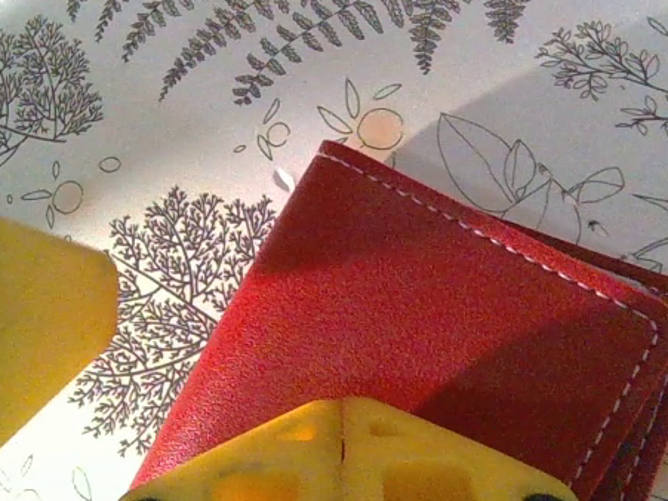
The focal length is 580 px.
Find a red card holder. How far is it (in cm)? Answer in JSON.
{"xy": [539, 346], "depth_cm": 8.8}
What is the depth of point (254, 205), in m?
0.133
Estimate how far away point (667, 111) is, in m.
0.116
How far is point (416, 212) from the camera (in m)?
0.100
